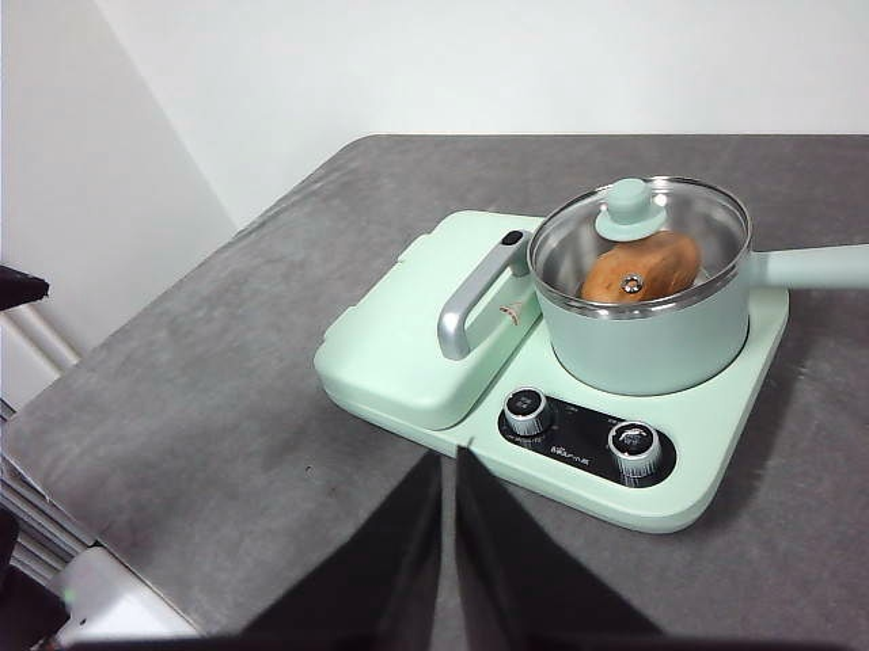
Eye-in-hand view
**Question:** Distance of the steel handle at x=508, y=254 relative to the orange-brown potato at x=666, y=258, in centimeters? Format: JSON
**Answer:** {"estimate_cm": 13.2}

